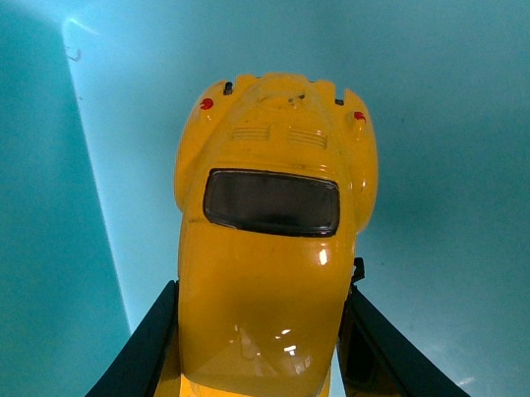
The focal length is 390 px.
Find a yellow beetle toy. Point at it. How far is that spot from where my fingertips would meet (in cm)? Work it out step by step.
Where the fingertips would meet: pixel (249, 283), depth ≈ 10.2 cm
Yellow beetle toy: pixel (274, 255), depth ≈ 7.6 cm
Ahead = object depth − fingertip depth = 7.6 − 10.2 = -2.6 cm
Right of the fingertips ≈ 0.3 cm
Down from the fingertips ≈ -1.1 cm
Total distance = √(ahead² + right² + down²) = √((-2.6)² + 0.3² + (-1.1)²) = 2.8 cm
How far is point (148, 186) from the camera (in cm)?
19.7
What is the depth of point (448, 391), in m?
0.065
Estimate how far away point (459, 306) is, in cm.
15.2
